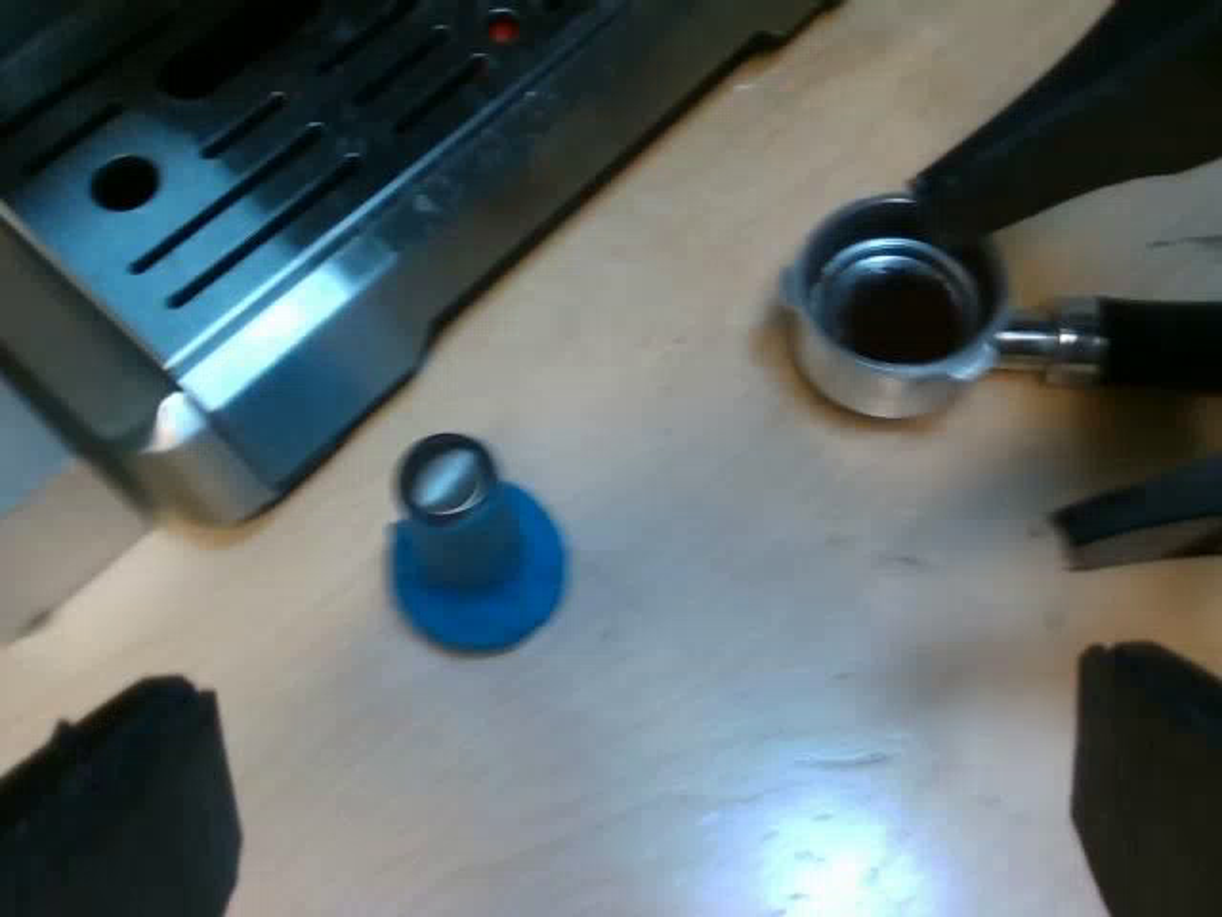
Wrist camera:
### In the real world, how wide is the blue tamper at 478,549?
4.7 centimetres.

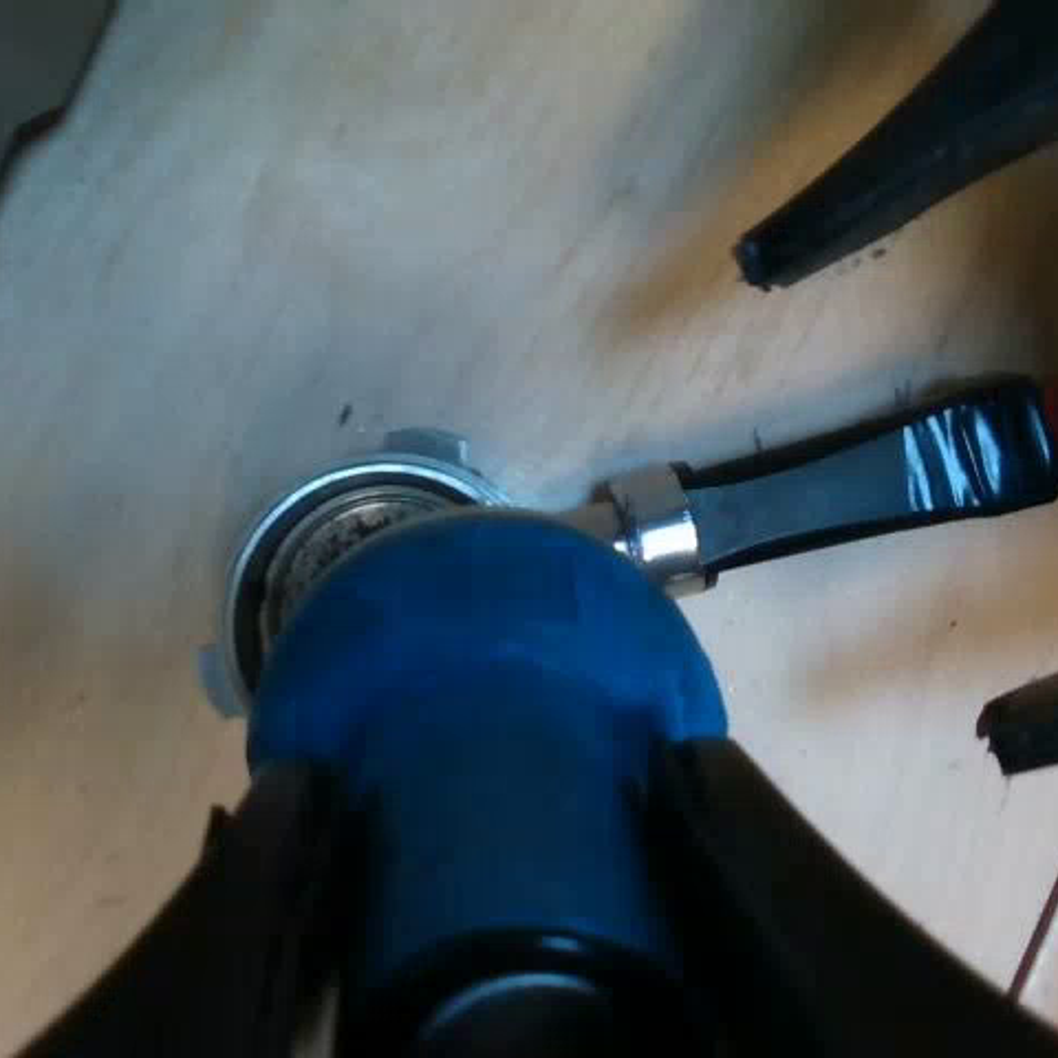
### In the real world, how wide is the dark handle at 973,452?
2.1 centimetres.

